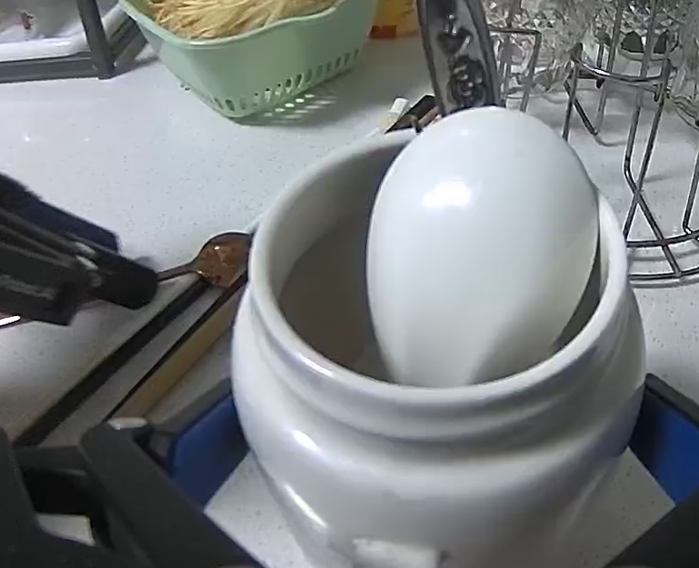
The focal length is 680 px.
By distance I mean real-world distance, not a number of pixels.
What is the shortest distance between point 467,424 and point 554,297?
27 mm

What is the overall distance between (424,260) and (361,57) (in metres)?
0.323

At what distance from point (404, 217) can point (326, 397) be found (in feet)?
0.107

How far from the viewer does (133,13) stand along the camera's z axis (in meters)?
0.337

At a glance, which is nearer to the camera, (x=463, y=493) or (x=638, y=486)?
(x=463, y=493)

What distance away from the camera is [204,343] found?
10.24 inches

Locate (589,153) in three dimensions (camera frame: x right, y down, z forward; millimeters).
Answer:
(119, -65, 315)

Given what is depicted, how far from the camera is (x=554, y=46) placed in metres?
0.292

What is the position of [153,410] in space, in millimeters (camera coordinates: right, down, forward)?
(-74, 48, 242)

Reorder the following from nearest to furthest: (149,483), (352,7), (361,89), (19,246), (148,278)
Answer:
1. (149,483)
2. (19,246)
3. (148,278)
4. (352,7)
5. (361,89)

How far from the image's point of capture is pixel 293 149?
1.119ft

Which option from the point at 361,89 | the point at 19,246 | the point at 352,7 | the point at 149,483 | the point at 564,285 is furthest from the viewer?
the point at 361,89

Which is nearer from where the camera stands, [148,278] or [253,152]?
[148,278]

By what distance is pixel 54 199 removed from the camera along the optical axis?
33.2 cm

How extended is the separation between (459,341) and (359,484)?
0.090 ft

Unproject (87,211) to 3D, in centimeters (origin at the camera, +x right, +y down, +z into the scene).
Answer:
(-13.4, -3.5, 32.4)

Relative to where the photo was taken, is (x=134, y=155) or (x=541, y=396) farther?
(x=134, y=155)

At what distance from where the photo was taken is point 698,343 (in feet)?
0.771

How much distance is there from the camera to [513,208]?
100mm

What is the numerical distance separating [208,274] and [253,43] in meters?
0.117

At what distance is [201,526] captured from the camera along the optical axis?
6.8cm

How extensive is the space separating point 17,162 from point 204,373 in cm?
20.7

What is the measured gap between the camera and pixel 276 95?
35.2cm
